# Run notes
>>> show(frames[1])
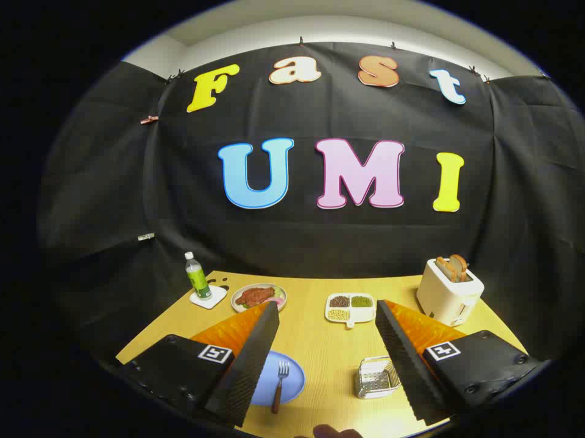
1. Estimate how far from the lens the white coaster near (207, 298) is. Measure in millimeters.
653 millimetres
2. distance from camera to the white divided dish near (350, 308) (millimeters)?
555 millimetres
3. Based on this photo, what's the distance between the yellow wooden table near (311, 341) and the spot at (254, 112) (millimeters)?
978 millimetres
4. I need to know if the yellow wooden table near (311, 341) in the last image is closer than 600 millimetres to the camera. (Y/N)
Y
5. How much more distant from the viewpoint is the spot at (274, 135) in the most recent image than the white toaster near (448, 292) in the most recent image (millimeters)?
400 millimetres
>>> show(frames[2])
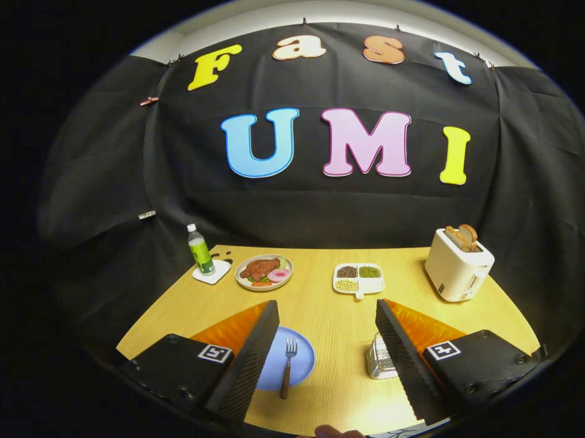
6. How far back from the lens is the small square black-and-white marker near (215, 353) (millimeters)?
66 millimetres
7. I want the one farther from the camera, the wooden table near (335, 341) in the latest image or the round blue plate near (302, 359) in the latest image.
The wooden table
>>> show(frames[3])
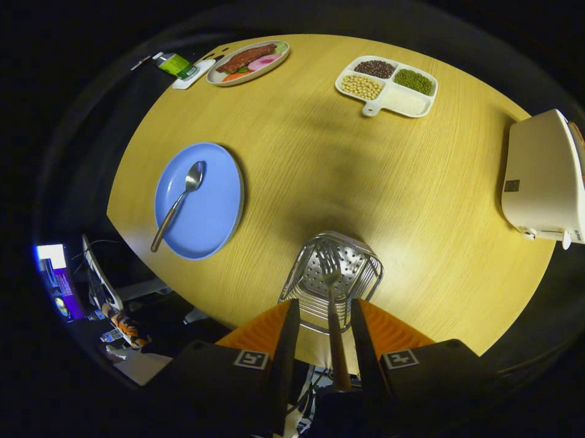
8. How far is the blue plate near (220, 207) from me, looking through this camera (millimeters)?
304 millimetres
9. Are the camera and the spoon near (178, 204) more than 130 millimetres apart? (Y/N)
Y
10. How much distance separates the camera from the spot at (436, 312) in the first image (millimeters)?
379 millimetres
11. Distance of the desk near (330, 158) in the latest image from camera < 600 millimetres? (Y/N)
Y
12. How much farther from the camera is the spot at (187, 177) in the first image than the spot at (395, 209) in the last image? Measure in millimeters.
640 millimetres
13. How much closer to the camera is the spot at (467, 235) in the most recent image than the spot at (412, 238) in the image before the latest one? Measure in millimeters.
536 millimetres
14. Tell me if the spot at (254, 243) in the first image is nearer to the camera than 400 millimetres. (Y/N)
N
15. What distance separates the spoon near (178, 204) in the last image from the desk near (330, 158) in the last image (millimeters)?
270 millimetres
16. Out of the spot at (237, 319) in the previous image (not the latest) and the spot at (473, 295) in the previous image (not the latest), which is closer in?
The spot at (237, 319) in the previous image (not the latest)
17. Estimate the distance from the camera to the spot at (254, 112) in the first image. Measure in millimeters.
743 millimetres
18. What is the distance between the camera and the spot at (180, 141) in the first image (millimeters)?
849 millimetres
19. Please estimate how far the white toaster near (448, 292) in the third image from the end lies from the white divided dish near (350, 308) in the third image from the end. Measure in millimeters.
312 millimetres
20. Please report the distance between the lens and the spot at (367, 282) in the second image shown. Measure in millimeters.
553 millimetres
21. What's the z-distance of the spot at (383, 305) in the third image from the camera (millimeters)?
235 millimetres
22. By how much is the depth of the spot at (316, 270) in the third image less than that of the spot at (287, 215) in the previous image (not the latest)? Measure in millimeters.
577 millimetres
